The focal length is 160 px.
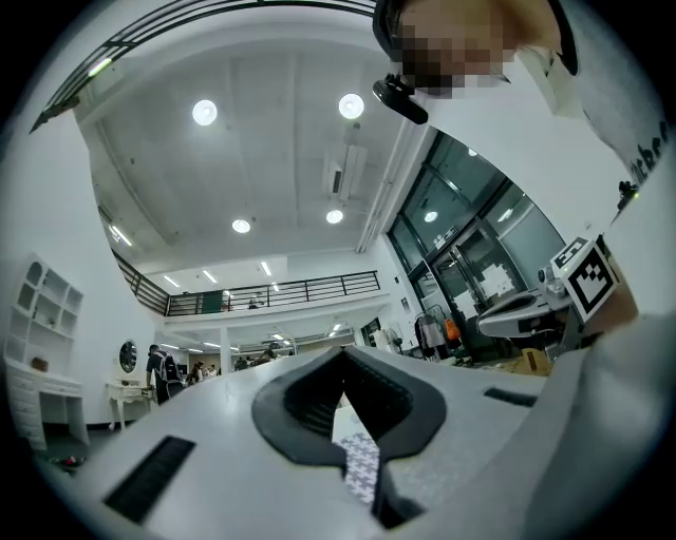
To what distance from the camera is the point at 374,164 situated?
11.658 feet

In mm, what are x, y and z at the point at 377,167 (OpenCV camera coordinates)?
(915, -2577, 3642)

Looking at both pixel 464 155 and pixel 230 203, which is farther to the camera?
pixel 230 203

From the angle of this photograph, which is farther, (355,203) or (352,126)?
(355,203)

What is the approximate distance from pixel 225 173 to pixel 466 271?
5.769 meters

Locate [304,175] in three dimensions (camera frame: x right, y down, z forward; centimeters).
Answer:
(-87.6, -219.9, 344.8)

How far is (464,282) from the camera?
3.054 metres

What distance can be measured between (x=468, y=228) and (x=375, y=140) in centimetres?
280.9

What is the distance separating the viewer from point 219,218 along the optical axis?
143.90 inches

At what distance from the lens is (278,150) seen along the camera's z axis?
2.806m

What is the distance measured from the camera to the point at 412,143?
300.2 cm

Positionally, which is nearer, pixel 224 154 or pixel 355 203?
pixel 224 154

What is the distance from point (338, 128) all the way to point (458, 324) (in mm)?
5125

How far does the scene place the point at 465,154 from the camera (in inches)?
94.76

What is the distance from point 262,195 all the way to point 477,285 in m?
5.326

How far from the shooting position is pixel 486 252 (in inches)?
99.72

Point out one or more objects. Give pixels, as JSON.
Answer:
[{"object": "towel", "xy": [360, 464]}]

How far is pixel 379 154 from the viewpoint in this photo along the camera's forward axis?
3.350m
